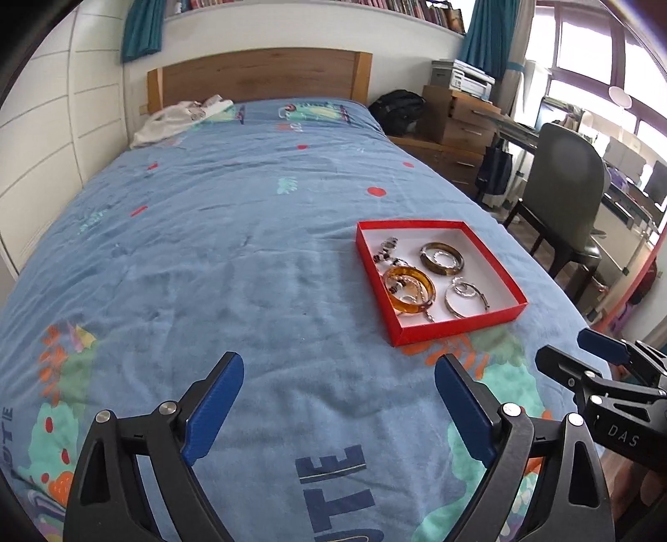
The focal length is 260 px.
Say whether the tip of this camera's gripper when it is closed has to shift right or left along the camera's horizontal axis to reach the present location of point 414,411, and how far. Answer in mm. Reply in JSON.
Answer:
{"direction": "right", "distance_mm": 75}

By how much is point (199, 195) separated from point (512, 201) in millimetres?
2001

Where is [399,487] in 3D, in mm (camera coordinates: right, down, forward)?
(53, 178, 168)

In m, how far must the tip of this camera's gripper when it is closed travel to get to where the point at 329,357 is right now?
0.13

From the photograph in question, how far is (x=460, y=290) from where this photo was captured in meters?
0.34

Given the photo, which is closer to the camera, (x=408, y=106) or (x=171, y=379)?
(x=171, y=379)

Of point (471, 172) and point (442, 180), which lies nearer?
point (442, 180)

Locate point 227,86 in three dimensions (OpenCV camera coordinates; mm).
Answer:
(-728, -1289, 1190)

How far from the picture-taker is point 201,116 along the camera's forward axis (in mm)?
992

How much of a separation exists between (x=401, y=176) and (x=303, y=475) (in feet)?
2.27

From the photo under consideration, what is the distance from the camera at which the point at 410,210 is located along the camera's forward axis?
494 millimetres

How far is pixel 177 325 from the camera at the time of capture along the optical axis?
10.35 inches

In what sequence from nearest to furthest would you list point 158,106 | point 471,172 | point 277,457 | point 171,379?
point 277,457 < point 171,379 < point 158,106 < point 471,172

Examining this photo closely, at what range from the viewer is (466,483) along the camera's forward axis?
0.17m

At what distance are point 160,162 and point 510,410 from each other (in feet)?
3.37

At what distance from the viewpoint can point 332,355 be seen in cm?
25.5

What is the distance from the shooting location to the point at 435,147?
1.48 meters

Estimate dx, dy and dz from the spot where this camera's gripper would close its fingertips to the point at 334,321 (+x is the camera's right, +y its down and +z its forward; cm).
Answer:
(-0.4, 0.7, 15.4)

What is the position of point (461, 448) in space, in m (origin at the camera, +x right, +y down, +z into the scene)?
(0.120, 0.161, 0.193)

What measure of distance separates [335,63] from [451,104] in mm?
811

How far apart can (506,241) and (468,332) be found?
0.32 metres

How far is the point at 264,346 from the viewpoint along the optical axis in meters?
0.26

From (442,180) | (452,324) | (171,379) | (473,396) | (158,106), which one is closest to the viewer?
(473,396)

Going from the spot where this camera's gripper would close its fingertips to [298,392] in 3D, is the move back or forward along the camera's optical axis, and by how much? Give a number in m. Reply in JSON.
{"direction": "forward", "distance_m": 0.095}

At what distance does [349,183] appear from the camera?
0.57 metres

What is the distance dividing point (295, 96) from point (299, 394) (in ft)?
5.81

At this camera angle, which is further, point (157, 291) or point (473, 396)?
point (157, 291)
